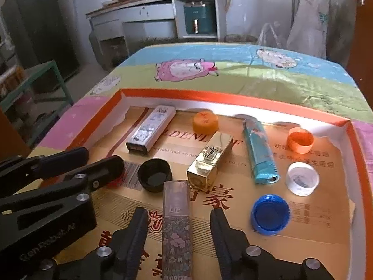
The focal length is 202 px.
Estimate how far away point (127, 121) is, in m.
0.254
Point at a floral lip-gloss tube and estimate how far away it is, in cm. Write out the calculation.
Pixel: (176, 231)
Edge pixels: (161, 234), (191, 234)
Size in pixels = 191 − 161 = 30 px
True size ≈ 2.0 cm
Distance = focal length × true size / size in pixels = 202 × 2.0 / 30 = 13.5 cm
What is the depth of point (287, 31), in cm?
130.4
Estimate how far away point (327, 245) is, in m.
0.119
